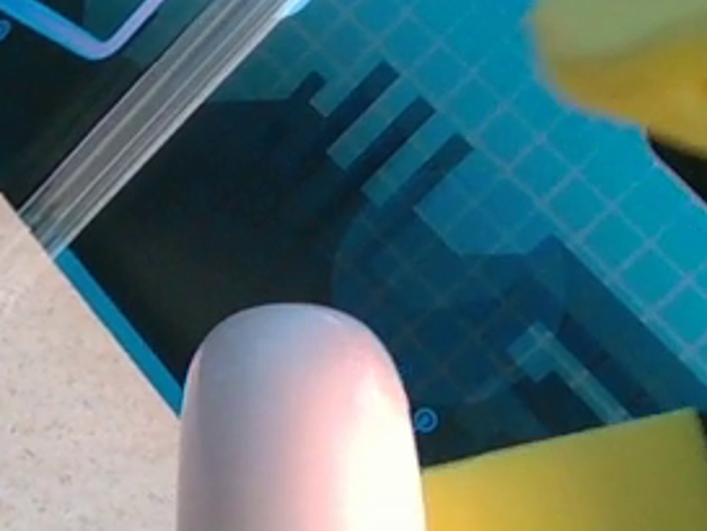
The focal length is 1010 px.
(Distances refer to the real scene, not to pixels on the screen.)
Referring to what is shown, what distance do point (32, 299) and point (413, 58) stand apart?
1.145ft

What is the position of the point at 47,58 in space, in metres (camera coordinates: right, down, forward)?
(-0.227, -0.154, 0.734)

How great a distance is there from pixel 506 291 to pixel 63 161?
0.39 metres

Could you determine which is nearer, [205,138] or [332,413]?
[332,413]

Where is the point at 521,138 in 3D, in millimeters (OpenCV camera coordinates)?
(127, -96, 778)

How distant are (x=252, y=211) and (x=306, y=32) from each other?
0.507 ft

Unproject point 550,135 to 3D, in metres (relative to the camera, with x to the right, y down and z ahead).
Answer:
(0.147, -0.098, 0.772)

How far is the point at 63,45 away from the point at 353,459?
2.356ft

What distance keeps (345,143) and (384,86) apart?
0.06m

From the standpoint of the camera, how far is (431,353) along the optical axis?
0.78 metres

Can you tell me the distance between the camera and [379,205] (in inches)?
31.66

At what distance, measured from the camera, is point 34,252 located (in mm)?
783

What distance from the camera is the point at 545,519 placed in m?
0.14

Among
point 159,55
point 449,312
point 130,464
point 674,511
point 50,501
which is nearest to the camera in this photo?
point 674,511

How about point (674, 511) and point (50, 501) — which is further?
point (50, 501)

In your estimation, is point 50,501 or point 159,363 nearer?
point 50,501

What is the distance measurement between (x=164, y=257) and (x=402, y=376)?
23.0 centimetres

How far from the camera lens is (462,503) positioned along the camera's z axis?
0.443 ft

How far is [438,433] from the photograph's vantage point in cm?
77.1

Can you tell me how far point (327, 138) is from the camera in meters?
0.82

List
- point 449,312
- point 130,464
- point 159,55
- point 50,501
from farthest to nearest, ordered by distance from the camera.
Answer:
point 159,55 > point 449,312 > point 130,464 > point 50,501

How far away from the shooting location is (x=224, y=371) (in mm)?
84

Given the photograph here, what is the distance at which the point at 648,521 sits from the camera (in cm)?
14.1
